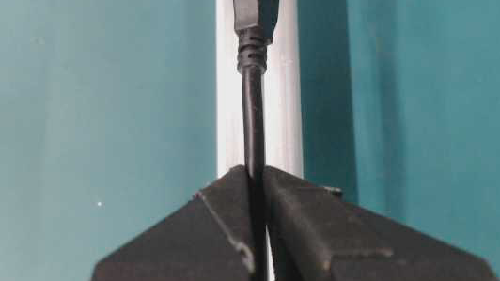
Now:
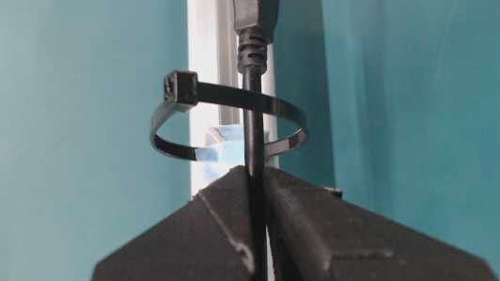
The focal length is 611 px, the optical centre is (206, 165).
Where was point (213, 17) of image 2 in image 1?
out of view
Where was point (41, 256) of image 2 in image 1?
[80, 43]
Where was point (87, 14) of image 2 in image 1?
out of view
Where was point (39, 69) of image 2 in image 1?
out of view
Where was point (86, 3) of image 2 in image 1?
out of view
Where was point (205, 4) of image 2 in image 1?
out of view
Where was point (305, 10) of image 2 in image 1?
out of view
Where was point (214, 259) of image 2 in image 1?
on the gripper
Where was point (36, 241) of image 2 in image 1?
[75, 30]
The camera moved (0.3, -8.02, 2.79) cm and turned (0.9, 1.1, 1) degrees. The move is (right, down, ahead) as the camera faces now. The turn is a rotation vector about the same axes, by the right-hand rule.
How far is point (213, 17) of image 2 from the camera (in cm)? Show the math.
In image 1: out of view, so can't triangulate
Depth ≈ 21.7 cm
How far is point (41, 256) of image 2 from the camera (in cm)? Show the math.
In image 1: (80, 43)
Lens distortion: small
With the camera's turn undone = (80, 43) rotated by (-0.9, -1.1, -1) degrees = (66, 55)
Disparity in y = 55 - 256 = -201 px
Pixels from centre = 55 - 165 = -110 px
Depth = (focal length * move down - pixels from centre * move ahead) / disparity = (611 * (-8.02) - (-110) * 2.79) / (-201) = (-4900.22 - (-306.9)) / (-201) = -4593.32 / (-201) = 22.9 cm
